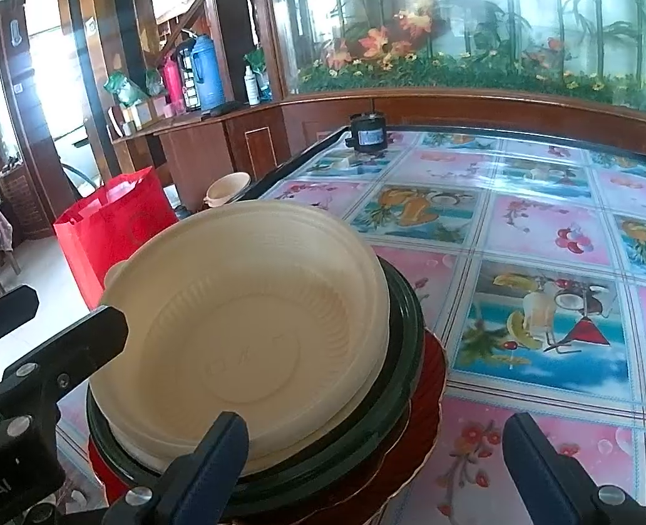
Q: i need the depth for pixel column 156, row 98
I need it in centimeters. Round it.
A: 181 centimeters
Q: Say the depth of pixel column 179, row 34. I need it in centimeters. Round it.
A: 173 centimeters
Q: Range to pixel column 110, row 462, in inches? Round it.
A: 5 inches
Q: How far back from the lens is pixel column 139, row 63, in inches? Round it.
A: 72 inches
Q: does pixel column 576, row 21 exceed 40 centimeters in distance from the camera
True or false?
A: True
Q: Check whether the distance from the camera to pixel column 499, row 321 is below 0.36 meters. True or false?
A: True
